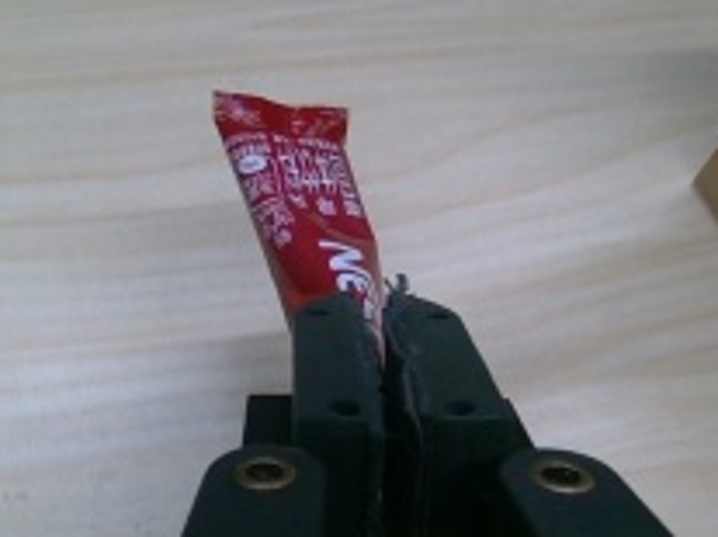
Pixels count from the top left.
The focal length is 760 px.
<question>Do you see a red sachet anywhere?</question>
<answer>yep</answer>
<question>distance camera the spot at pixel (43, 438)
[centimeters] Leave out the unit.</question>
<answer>14.8</answer>
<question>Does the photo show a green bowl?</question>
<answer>nope</answer>
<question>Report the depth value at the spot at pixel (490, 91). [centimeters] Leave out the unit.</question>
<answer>23.0</answer>
